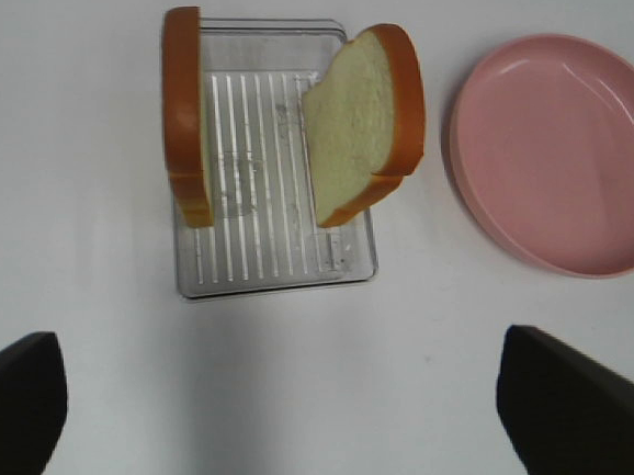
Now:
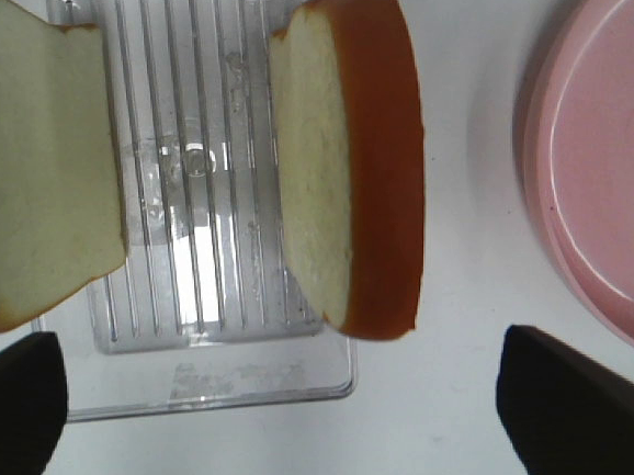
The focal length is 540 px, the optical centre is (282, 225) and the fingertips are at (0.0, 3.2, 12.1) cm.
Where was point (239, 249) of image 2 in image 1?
[285, 220]
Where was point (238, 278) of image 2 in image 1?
[285, 239]
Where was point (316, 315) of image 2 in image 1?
[338, 266]
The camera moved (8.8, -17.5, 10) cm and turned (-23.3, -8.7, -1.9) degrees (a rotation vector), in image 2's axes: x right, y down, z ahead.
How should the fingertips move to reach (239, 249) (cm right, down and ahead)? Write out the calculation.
Match in image 1: (285, 220)
Lens distortion: small
With the camera's turn undone = (285, 220) rotated by (23.3, 8.7, 1.9) degrees = (377, -14)
Parallax in y = -14 - 249 = -263 px
Pixels from centre = -14 - 225 = -239 px
Depth = (focal length * move down - pixels from centre * move ahead) / parallax = (540 * (-17.5) - (-239) * 10) / (-263) = (-9450 - (-2390)) / (-263) = -7060 / (-263) = 26.8 cm
Right of the camera = (x - centre x) * depth / focal length = (239 - 282) * 26.8 / 540 = -2.1 cm
Down from the camera = (y - centre y) * depth / focal length = (249 - 225) * 26.8 / 540 = 1.2 cm
From the fingertips = (right, down, depth) - fingertips = (-2.1, 1.2, 26.8) - (0.0, 3.2, 12.1) = (-2.1, -2.0, 14.7) cm
Between the fingers? no
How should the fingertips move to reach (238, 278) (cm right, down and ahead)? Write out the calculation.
Match in image 1: (285, 239)
Lens distortion: small
With the camera's turn undone = (285, 239) rotated by (23.3, 8.7, 1.9) degrees = (376, 9)
Parallax in y = 9 - 278 = -269 px
Pixels from centre = 9 - 225 = -216 px
Depth = (focal length * move down - pixels from centre * move ahead) / parallax = (540 * (-17.5) - (-216) * 10) / (-269) = (-9450 - (-2160)) / (-269) = -7290 / (-269) = 27.1 cm
Right of the camera = (x - centre x) * depth / focal length = (238 - 282) * 27.1 / 540 = -2.2 cm
Down from the camera = (y - centre y) * depth / focal length = (278 - 225) * 27.1 / 540 = 2.7 cm
From the fingertips = (right, down, depth) - fingertips = (-2.2, 2.7, 27.1) - (0.0, 3.2, 12.1) = (-2.2, -0.5, 15.0) cm
Between the fingers? no
